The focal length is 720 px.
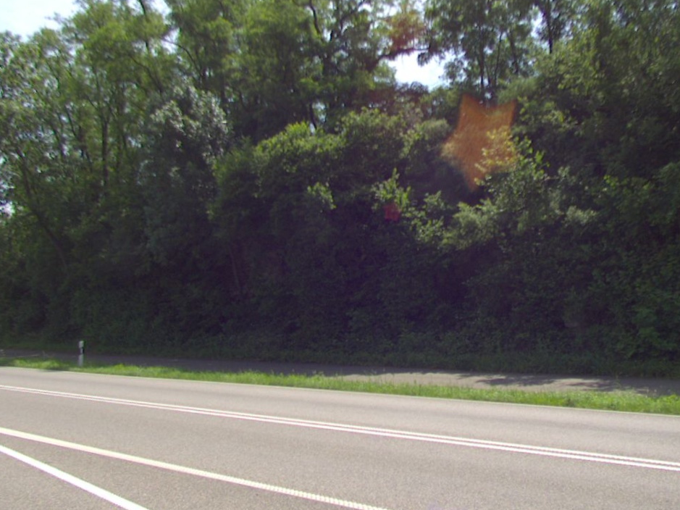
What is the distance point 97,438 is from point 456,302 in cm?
1854

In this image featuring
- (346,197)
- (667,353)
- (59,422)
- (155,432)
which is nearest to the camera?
(155,432)

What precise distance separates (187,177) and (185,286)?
7.02 m

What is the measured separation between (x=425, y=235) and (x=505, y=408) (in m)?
14.2

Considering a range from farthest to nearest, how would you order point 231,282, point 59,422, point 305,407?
point 231,282, point 305,407, point 59,422

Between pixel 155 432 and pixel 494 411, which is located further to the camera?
pixel 494 411

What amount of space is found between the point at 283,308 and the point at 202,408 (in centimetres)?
1703

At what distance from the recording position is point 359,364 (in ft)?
82.6

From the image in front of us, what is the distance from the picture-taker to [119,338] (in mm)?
38631

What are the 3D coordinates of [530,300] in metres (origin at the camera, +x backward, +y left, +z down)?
(-22.22, -5.95, 1.38)

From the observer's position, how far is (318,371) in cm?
2451

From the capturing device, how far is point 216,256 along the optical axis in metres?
33.7

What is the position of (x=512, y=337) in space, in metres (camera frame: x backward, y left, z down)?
(-22.15, -5.37, 2.48)

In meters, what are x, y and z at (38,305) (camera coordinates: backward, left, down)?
(-51.54, 20.99, 3.50)

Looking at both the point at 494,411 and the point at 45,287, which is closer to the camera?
the point at 494,411

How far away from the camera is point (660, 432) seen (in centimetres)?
889

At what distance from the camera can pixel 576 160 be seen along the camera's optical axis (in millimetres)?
23172

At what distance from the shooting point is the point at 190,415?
12095mm

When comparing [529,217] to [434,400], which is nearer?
[434,400]

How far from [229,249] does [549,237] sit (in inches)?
582

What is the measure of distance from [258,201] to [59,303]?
24.1 meters

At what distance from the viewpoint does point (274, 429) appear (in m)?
10.2

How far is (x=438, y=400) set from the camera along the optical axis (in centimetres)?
1357
